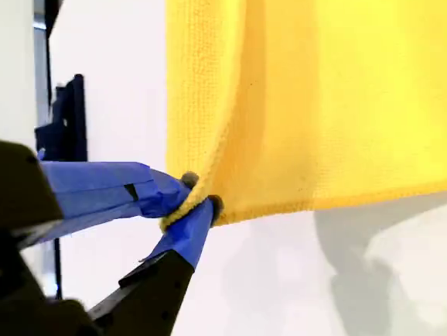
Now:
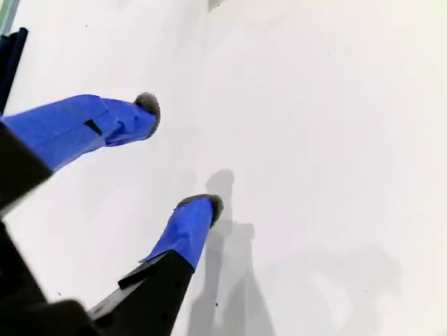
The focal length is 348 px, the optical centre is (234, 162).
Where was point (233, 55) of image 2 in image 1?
out of view
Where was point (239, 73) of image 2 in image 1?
out of view
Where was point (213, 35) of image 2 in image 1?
out of view
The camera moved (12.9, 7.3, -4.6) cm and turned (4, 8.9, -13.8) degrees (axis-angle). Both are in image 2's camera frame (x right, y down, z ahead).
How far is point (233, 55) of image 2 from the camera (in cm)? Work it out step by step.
Match in image 1: out of view, so can't triangulate
Depth ≈ 20.1 cm
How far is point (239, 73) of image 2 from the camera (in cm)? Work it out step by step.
Match in image 1: out of view, so can't triangulate
Depth ≈ 19.4 cm
